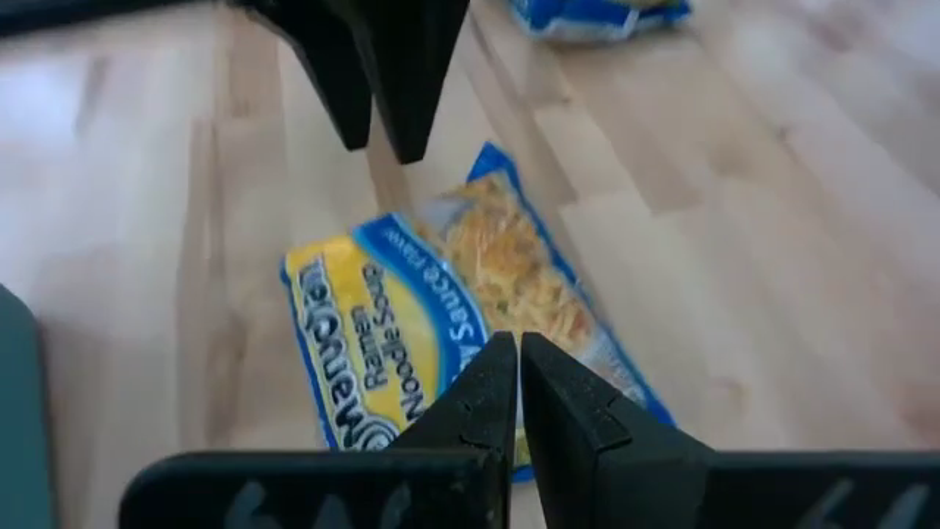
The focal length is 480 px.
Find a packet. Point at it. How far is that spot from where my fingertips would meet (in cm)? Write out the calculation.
Where the fingertips would meet: at (518, 352), depth ~ 11.0 cm
Packet: at (451, 272), depth ~ 18.6 cm
Ahead = object depth - fingertip depth = 18.6 - 11.0 = 7.6 cm
Right of the fingertips ~ -1.9 cm
Down from the fingertips ~ -1.8 cm
Straight-line distance = sqrt(ahead**2 + right**2 + down**2) = sqrt(7.6**2 + (-1.9)**2 + (-1.8)**2) = 8.0 cm
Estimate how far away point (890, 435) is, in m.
0.175
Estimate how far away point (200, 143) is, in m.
0.281
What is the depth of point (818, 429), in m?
0.178
